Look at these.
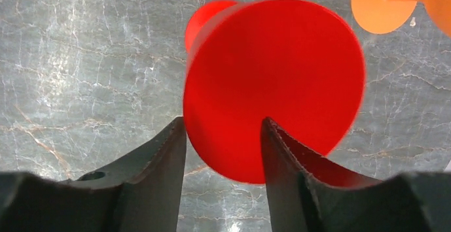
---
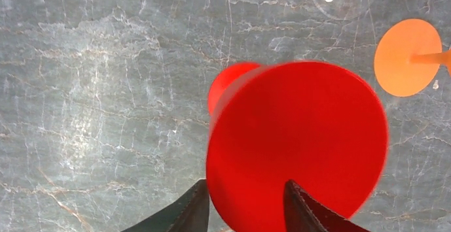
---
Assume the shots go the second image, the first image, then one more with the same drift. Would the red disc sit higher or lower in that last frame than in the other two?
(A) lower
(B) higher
B
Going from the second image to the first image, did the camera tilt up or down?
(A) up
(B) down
B
